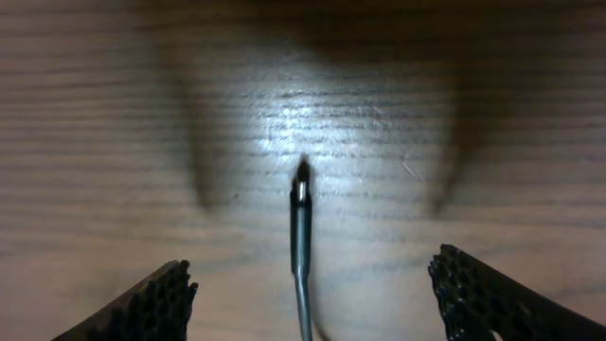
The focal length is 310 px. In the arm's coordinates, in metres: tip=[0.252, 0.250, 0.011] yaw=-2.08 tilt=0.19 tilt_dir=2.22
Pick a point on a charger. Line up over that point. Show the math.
Charger: pixel (302, 248)
Where the gripper would land: (304, 237)
Offset right in the picture: about -0.001 m
Offset up in the picture: about -0.005 m
Picture right, in the arm's axes = (cos(yaw), sin(yaw)) = (cos(-2.08), sin(-2.08)) = (-0.487, -0.873)
Picture up, in the arm's axes = (-sin(yaw), cos(yaw)) = (0.873, -0.487)
Move = offset right * picture right + offset up * picture up = -0.001 * (-0.487, -0.873) + (-0.005) * (0.873, -0.487) = (-0.004, 0.003) m
New position = tip + move = (0.252, 0.250) + (-0.004, 0.003) = (0.248, 0.253) m
Length of the move = sqrt((-0.004)^2 + 0.003^2) = 0.005 m
Already lined up (within 0.02 m)? 0.005 < 0.02, so yes
